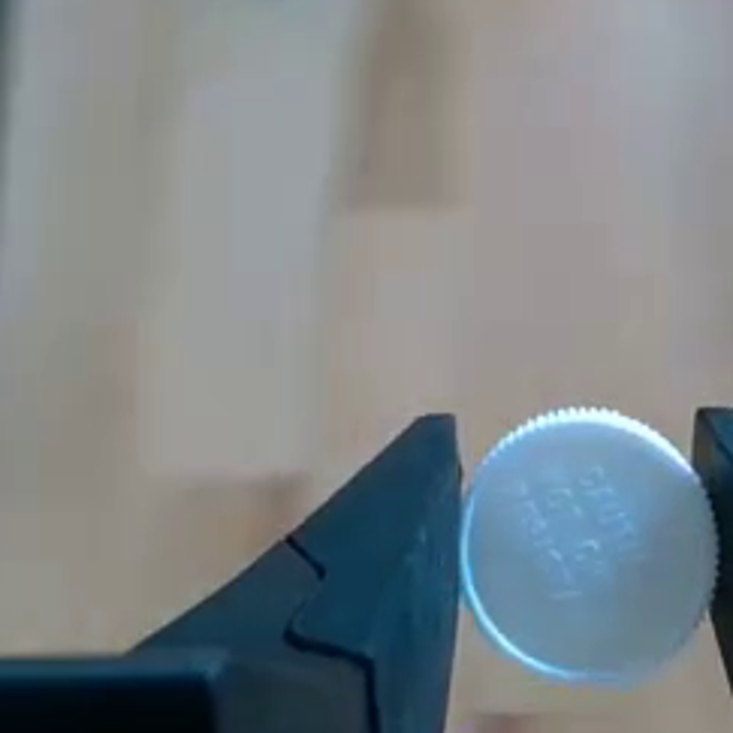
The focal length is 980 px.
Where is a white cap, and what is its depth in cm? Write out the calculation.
Pixel: (583, 520)
Edge pixels: (588, 411), (588, 680)
Size in the image = 680 − 411 = 269 px
Real size ≈ 2.6 cm
Distance from the camera = focal length × real size / size in the image = 980 × 2.6 / 269 = 9.5 cm
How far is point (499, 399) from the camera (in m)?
0.245
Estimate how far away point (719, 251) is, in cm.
24.7
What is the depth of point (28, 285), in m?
0.266
